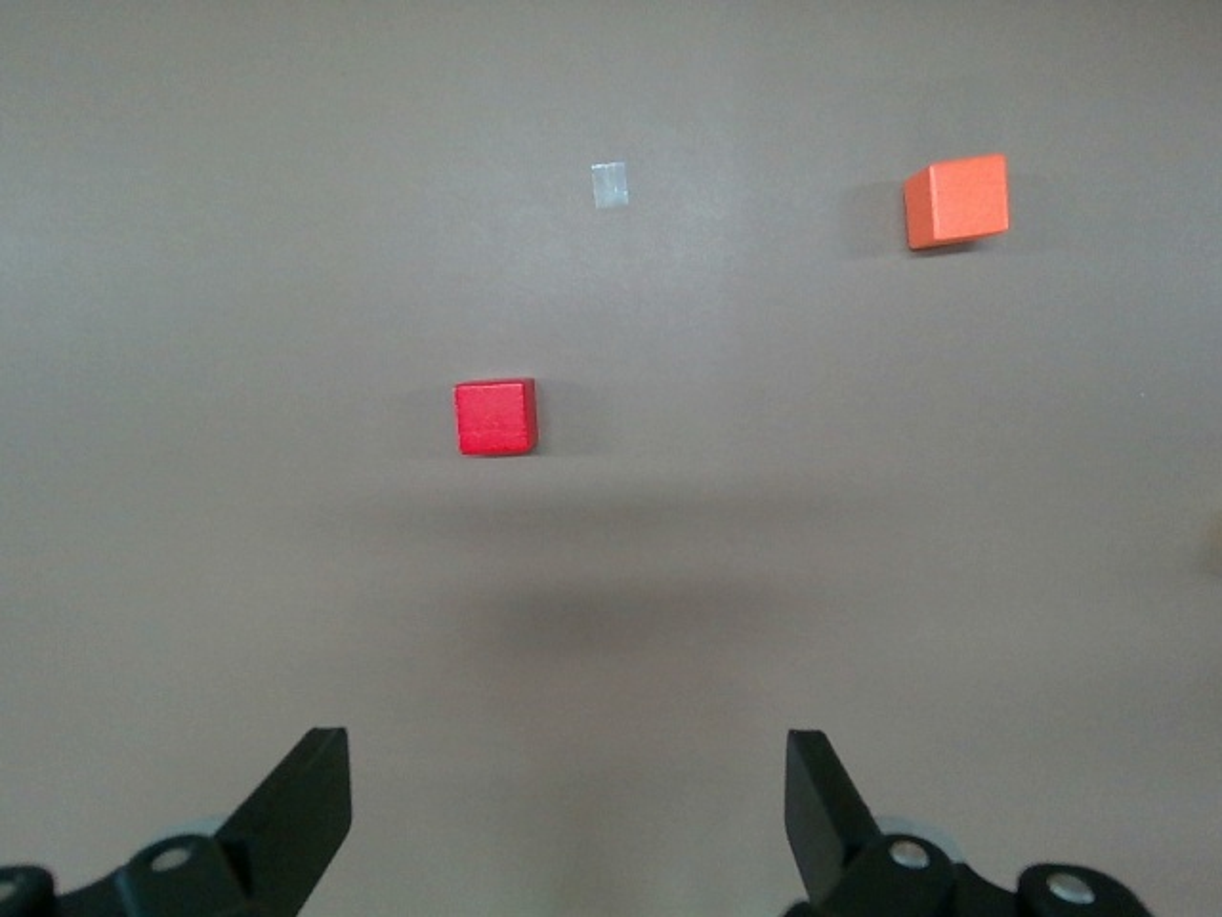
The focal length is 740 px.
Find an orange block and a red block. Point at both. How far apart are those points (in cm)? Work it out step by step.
Orange block: pixel (957, 201), depth ≈ 48.2 cm
Red block: pixel (493, 409), depth ≈ 51.3 cm
Difference across the image ≈ 33.7 cm
Depth difference = 51.3 - 48.2 = 3.1 cm
Distance = √(difference across the image² + depth difference²) = √(33.7² + 3.1²) = 33.8 cm
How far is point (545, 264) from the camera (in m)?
0.54
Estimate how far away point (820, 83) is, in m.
0.51
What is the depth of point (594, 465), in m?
0.56
